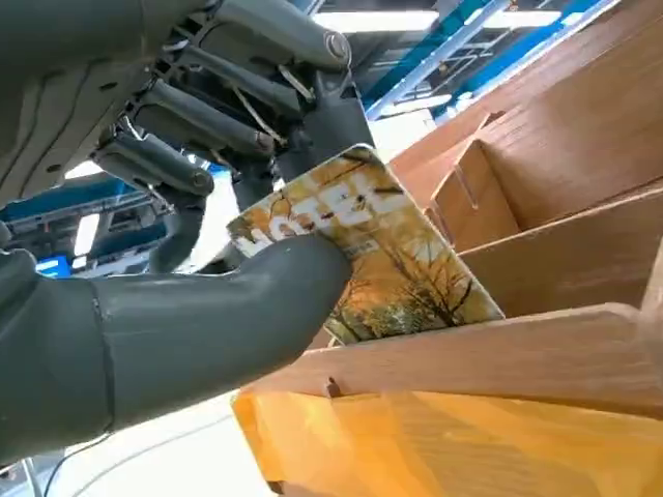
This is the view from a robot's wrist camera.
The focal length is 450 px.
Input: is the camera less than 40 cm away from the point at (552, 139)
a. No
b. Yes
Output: b.
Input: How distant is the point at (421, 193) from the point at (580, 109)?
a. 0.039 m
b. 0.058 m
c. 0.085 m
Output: c.
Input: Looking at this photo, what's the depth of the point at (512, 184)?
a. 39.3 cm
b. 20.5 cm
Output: b.
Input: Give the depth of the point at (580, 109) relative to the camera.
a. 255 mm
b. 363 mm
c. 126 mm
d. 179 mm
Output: d.
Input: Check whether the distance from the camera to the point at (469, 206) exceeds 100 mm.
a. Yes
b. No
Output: a.
